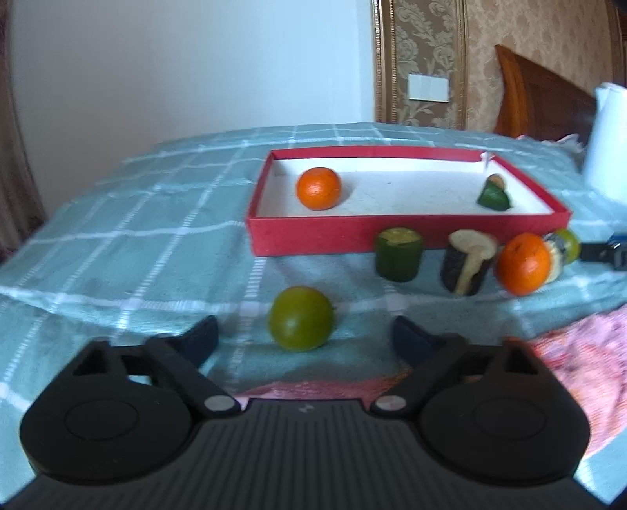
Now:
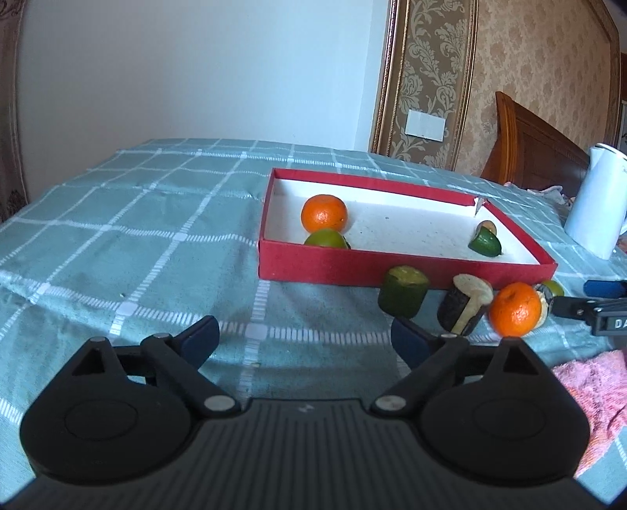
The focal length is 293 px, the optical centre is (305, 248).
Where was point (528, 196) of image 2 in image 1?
[541, 147]
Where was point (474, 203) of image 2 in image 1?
[482, 158]
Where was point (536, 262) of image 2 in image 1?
[547, 211]
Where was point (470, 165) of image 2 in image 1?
[481, 123]
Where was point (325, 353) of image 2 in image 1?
hidden
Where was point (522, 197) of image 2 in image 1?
[535, 149]
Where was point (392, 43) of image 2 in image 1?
[379, 10]
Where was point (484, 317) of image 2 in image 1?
[491, 273]
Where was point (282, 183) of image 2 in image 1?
[281, 163]
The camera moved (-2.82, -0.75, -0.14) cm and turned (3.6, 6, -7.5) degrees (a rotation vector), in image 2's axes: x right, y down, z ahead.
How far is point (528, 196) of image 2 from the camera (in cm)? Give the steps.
Same point in image 1: (541, 147)
Lens distortion: too large to triangulate
Estimated depth ≈ 68.8 cm
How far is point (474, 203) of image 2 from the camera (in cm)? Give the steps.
Same point in image 1: (482, 158)
Lens distortion: too large to triangulate
Estimated depth ≈ 39.2 cm
